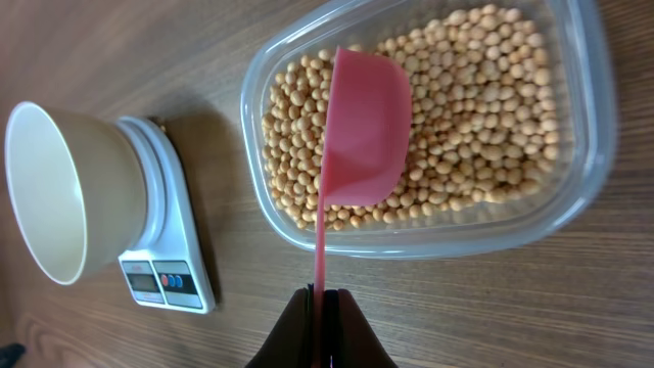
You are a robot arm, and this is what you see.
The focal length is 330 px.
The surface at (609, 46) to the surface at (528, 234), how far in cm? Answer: 10.8
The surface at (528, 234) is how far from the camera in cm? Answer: 11.9
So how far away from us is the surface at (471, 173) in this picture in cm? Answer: 16.0
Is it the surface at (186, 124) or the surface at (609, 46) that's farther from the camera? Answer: surface at (186, 124)
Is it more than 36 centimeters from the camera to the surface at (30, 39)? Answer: yes
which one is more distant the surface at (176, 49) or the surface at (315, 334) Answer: surface at (176, 49)
